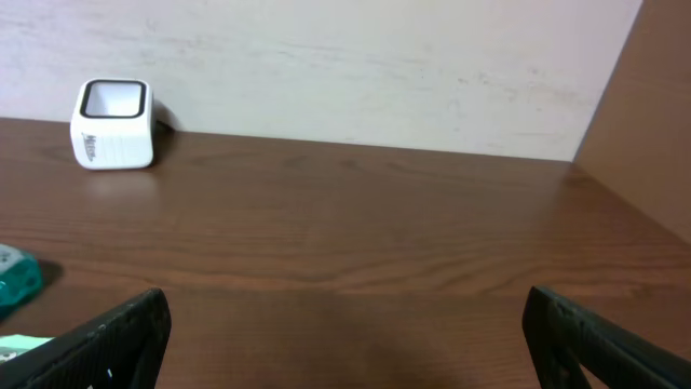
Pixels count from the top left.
What depth does the camera see the mouthwash bottle at?
Answer:
10.2 inches
Identify whether the mouthwash bottle is left or right of the gripper in the image.
Answer:
Left
